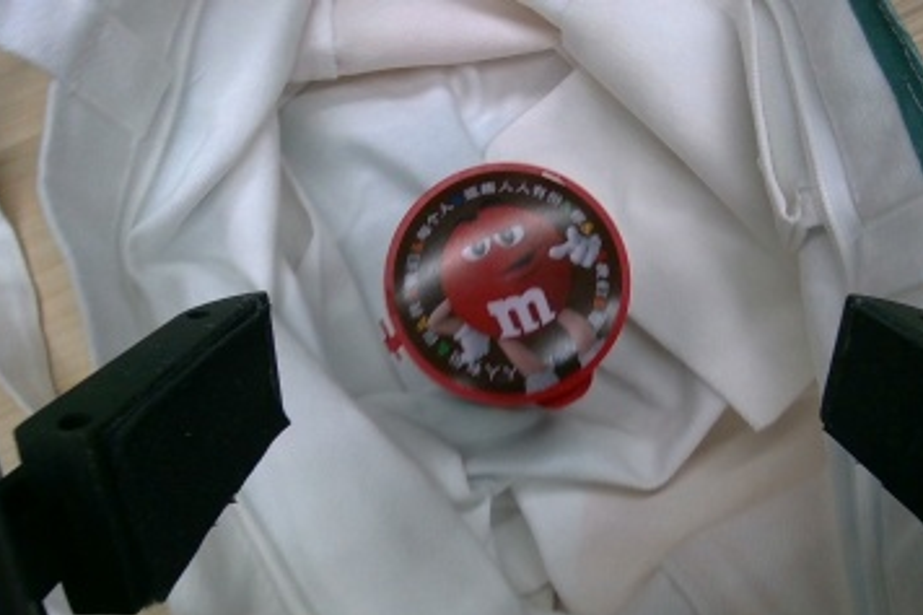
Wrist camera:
the round red candy tub est. width ... 0.063 meters.
